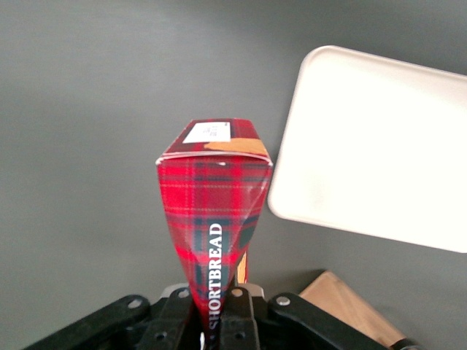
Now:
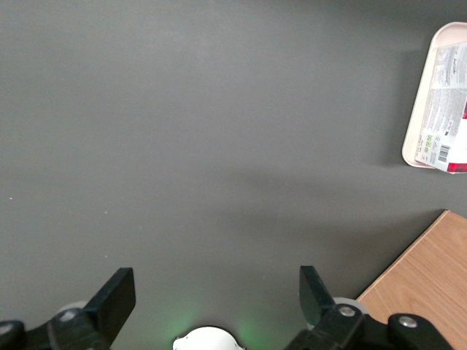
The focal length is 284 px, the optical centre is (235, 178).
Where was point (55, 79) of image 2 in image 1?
out of view
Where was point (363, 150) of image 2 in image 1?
hidden
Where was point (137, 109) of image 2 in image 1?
out of view
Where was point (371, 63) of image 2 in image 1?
[228, 85]
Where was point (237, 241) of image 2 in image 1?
[75, 284]
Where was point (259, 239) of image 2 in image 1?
[101, 284]
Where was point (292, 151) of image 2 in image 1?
[135, 183]
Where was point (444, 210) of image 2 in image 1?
[325, 270]
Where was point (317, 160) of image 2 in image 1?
hidden
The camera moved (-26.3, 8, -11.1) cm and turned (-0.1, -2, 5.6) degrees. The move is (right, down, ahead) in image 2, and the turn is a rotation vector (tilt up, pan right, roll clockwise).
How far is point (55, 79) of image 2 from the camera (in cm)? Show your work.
Same point in image 1: out of view, so can't triangulate
Depth ≈ 54.8 cm
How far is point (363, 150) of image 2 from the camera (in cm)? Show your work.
Same point in image 1: hidden, so can't triangulate
Depth ≈ 57.6 cm
